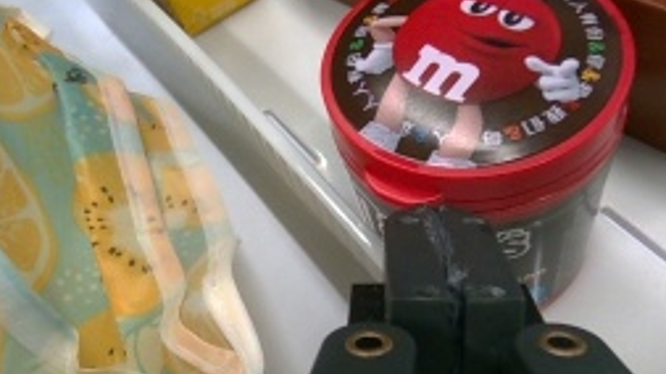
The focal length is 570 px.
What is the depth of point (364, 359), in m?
0.07
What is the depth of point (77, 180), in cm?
15.4
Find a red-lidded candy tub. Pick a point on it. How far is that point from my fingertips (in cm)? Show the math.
Where the fingertips would meet: pixel (444, 270), depth ≈ 11.2 cm
Red-lidded candy tub: pixel (480, 56), depth ≈ 11.4 cm
Forward = object depth - fingertip depth = 11.4 - 11.2 = 0.2 cm
Right of the fingertips ≈ 0.7 cm
Down from the fingertips ≈ -4.2 cm
Total distance = √(forward² + right² + down²) = √(0.2² + 0.7² + (-4.2)²) = 4.3 cm
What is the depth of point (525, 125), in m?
0.10
